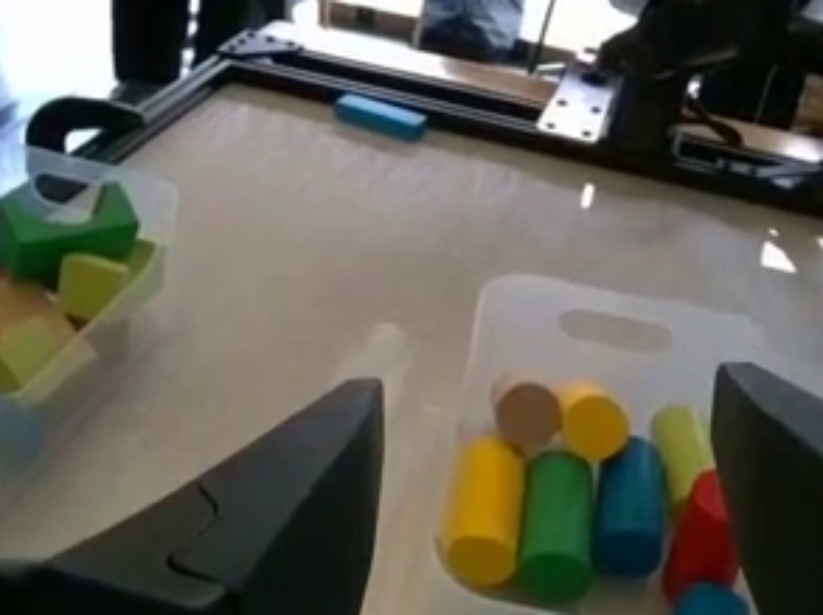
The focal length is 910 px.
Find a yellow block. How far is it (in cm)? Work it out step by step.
Pixel: (484, 512)
Opposite edges: (448, 507), (521, 517)
Span in pixels = √((521 - 448)² + (517 - 507)²) = 74 px
Physical span ≈ 3.1 cm
Depth = focal length · physical span / span in pixels = 910 · 3.1 / 74 = 38.1 cm
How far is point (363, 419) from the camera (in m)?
0.090
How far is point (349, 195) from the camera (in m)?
0.663
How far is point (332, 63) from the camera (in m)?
0.840
